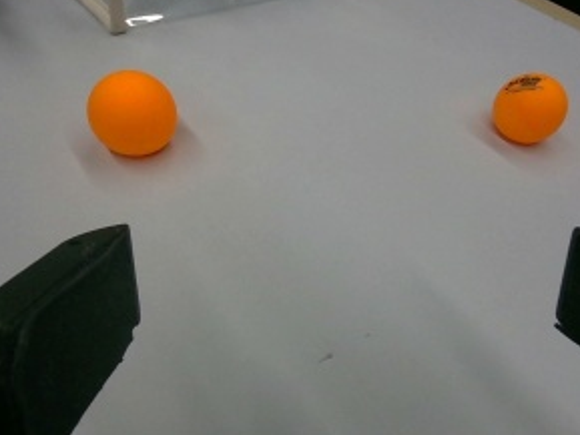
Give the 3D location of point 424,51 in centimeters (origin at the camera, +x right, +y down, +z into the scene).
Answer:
(10.0, -12.3, 31.7)

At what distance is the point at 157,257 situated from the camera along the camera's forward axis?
0.182 metres

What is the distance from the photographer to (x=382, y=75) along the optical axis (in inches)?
11.38

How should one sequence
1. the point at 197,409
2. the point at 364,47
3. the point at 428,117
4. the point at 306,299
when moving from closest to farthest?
the point at 197,409 < the point at 306,299 < the point at 428,117 < the point at 364,47

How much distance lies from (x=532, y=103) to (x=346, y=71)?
4.59 inches

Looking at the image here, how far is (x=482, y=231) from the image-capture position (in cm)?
20.7

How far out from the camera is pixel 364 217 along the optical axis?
20.6 centimetres

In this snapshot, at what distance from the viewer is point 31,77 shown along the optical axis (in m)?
0.251

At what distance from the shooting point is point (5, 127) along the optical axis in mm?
223

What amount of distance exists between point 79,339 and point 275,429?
94 millimetres

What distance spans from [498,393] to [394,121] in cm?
15.9

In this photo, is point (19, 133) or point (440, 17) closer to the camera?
point (19, 133)

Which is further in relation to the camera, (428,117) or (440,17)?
(440,17)

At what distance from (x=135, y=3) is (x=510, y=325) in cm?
32.1

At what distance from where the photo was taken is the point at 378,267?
18.8 centimetres

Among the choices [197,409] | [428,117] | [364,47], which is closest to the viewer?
[197,409]

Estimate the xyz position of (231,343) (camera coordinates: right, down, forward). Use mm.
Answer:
(-21, 46, 160)

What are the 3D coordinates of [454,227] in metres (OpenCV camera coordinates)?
(0.079, 0.005, 0.206)

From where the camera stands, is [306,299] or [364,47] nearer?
[306,299]

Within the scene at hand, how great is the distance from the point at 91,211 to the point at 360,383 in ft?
0.437

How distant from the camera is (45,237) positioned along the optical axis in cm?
18.3

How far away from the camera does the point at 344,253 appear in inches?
7.51

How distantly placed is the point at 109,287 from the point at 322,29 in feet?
0.970
